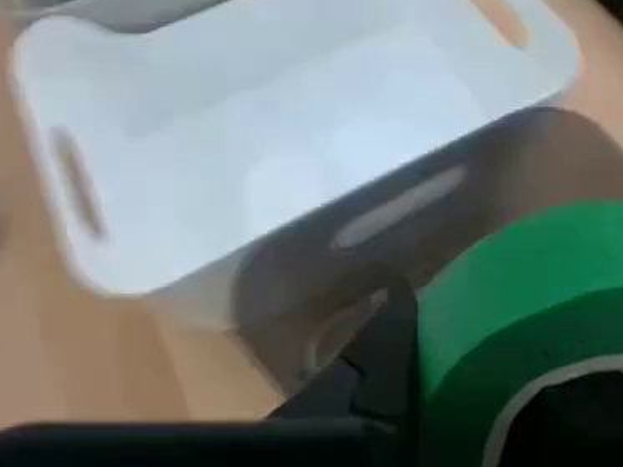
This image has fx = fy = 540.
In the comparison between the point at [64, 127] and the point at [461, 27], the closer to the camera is the point at [64, 127].
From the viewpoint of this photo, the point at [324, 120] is 29.0 cm away.
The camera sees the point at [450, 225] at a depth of 24.0 cm.
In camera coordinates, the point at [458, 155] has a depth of 19.2 cm.
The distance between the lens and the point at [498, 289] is 7.1 cm.
